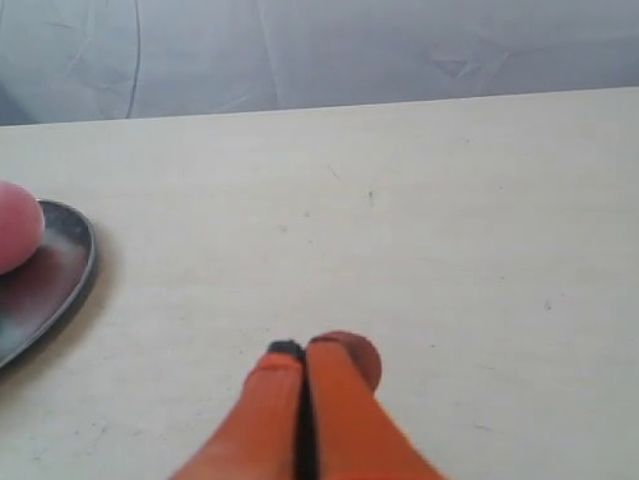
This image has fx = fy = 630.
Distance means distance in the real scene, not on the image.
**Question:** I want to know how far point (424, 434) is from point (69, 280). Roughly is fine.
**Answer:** 30cm

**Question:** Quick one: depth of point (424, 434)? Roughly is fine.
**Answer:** 35cm

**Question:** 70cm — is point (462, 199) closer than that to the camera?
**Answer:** yep

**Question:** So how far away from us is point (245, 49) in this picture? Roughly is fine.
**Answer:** 83cm

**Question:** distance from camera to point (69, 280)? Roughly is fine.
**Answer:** 49cm

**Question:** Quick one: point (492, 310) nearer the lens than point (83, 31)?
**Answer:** yep

